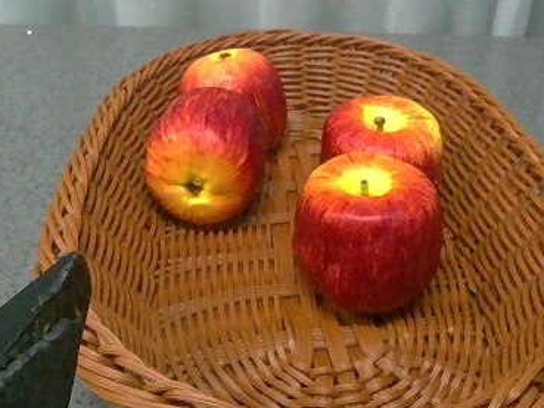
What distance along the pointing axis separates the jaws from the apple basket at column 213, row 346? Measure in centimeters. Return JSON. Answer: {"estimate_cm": 9.8}
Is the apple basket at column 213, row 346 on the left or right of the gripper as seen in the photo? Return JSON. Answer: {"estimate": "left"}
